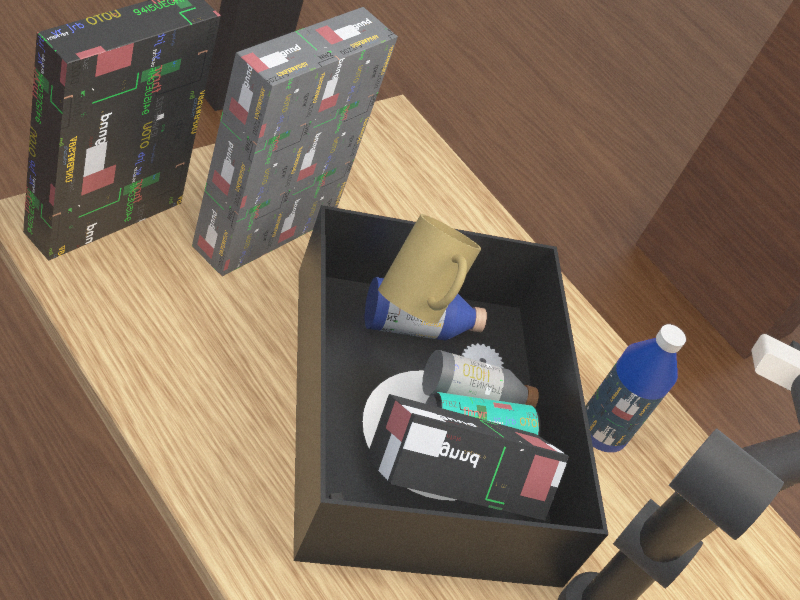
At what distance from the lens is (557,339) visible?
1.361m

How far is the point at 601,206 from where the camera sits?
3.119 m

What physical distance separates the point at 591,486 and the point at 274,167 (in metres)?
0.496

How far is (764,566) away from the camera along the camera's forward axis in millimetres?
1349

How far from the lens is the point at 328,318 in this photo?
4.581 ft

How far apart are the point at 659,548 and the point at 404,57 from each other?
2442 mm

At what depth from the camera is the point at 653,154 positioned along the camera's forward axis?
3342mm

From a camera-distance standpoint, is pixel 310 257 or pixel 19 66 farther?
pixel 19 66

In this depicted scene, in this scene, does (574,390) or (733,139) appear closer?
(574,390)

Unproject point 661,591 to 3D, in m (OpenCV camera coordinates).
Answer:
(0.293, 0.327, 1.284)

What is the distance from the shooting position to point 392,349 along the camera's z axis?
139.4 centimetres

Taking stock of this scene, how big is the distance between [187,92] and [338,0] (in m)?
2.188

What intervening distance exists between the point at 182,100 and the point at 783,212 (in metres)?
1.777

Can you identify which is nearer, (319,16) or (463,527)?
(463,527)

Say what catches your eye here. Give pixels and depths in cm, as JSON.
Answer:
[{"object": "bottle", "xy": [474, 380], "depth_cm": 129.5}]

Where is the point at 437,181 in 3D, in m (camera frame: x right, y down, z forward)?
(0.053, -0.168, 1.622)

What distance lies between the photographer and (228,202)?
1317mm

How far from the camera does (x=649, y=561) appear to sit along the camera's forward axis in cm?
109.0
